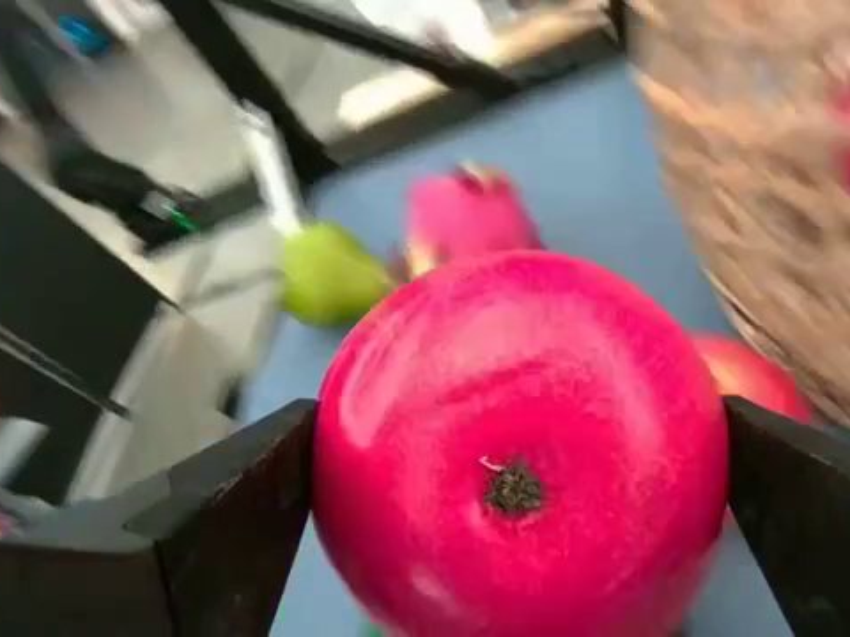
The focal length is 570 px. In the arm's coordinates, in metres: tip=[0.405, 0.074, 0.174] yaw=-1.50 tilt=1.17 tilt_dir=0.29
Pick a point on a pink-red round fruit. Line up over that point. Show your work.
Pink-red round fruit: pixel (519, 441)
Spot straight below the gripper: (512, 418)
Error right in the image ≈ 0.008 m
Error up in the image ≈ -0.017 m
Image right, in the arm's axes = (cos(yaw), sin(yaw)) = (cos(-1.50), sin(-1.50)) = (0.071, -0.997)
Image up, in the arm's axes = (-sin(yaw), cos(yaw)) = (0.997, 0.071)
Move = error right × image right + error up × image up = 0.008 × (0.071, -0.997) + (-0.017) × (0.997, 0.071) = (-0.016, -0.009) m
Goal = tip + move = (0.405, 0.074) + (-0.016, -0.009) = (0.389, 0.065) m
Distance to move = √((-0.016)² + (-0.009)²) = 0.018 m
Lined up before the move (within 0.02 m)? 0.018 < 0.02, so yes
